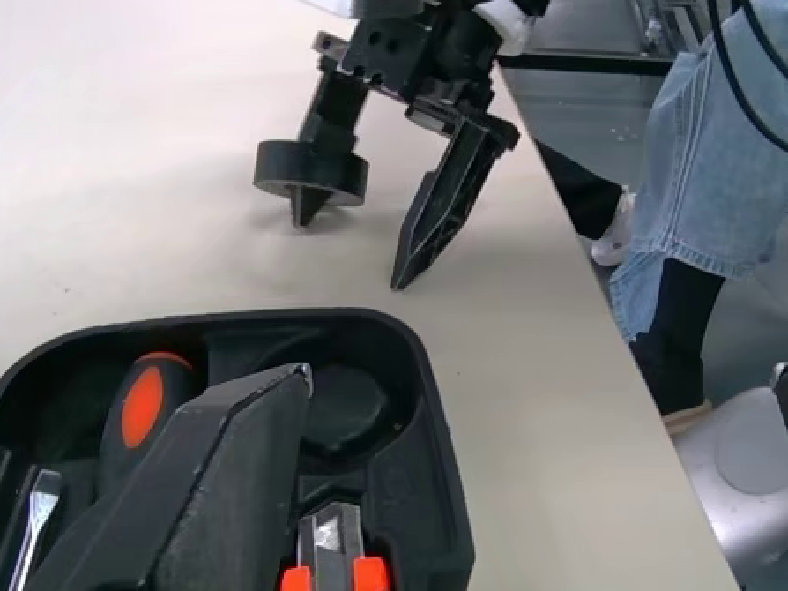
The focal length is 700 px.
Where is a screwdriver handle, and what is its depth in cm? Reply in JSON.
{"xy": [161, 381], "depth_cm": 22.5}
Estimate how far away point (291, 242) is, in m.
0.32
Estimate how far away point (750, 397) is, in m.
0.40
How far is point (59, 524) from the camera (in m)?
0.20
